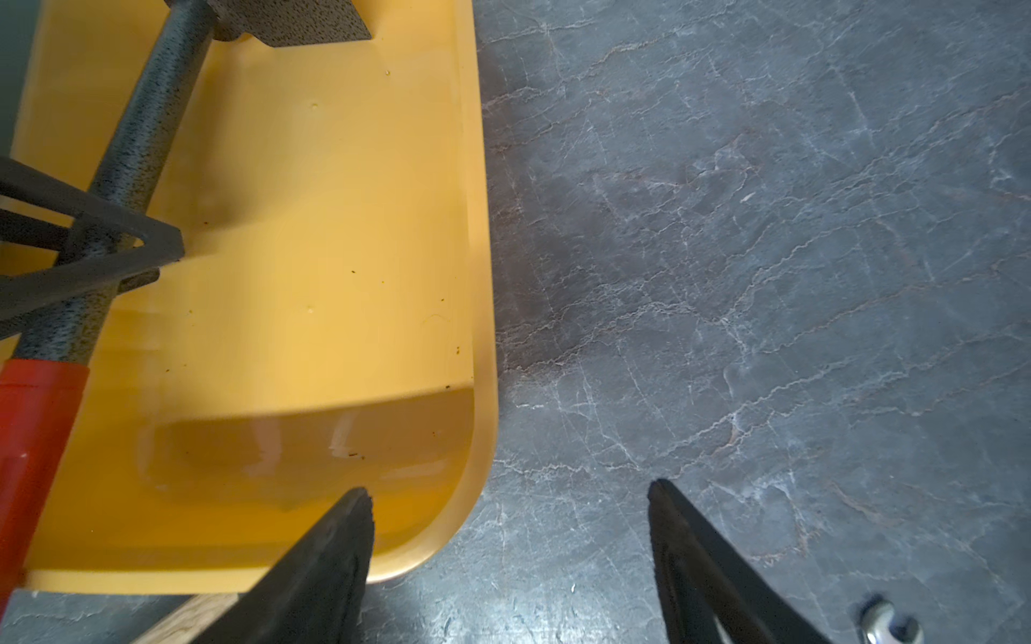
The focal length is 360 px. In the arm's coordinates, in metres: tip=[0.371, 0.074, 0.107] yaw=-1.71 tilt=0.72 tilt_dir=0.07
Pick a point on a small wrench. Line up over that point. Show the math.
Small wrench: pixel (878, 615)
Going straight down, the gripper lands at: (541, 463)
Error right in the image ≈ 0.141 m
Error up in the image ≈ -0.053 m
Image right, in the arm's axes = (cos(yaw), sin(yaw)) = (cos(-1.71), sin(-1.71)) = (-0.139, -0.990)
Image up, in the arm's axes = (-sin(yaw), cos(yaw)) = (0.990, -0.139)
Move = error right × image right + error up × image up = 0.141 × (-0.139, -0.990) + (-0.053) × (0.990, -0.139) = (-0.072, -0.132) m
Target = tip + move = (0.371, 0.074) + (-0.072, -0.132) = (0.299, -0.058) m
Length of the move = √((-0.072)² + (-0.132)²) = 0.150 m
Already lined up (within 0.02 m)? 0.150 ≥ 0.02, so no
